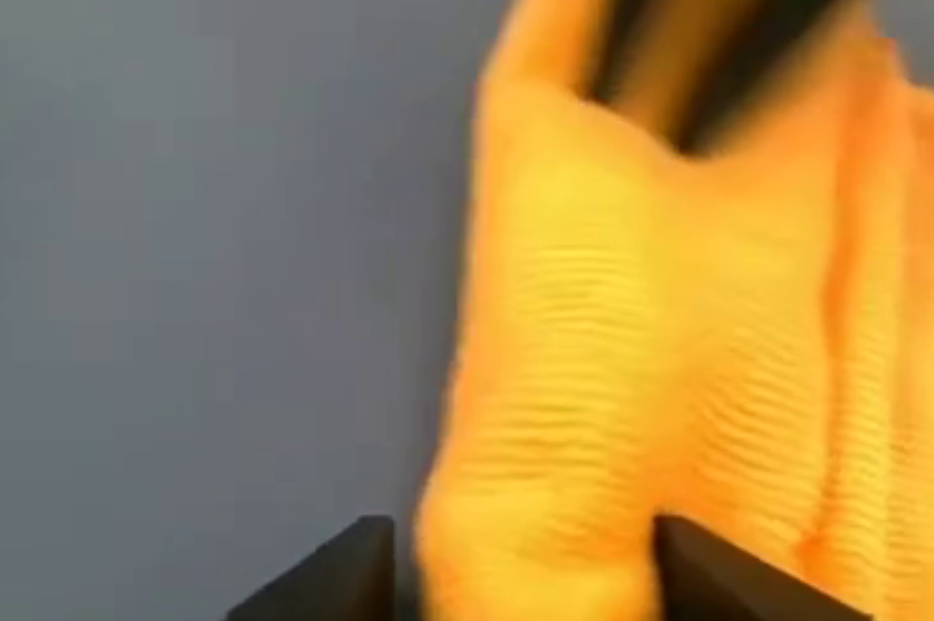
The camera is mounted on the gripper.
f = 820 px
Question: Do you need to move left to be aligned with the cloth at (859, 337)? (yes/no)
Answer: No

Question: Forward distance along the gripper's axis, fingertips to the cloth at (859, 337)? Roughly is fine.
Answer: 3 cm

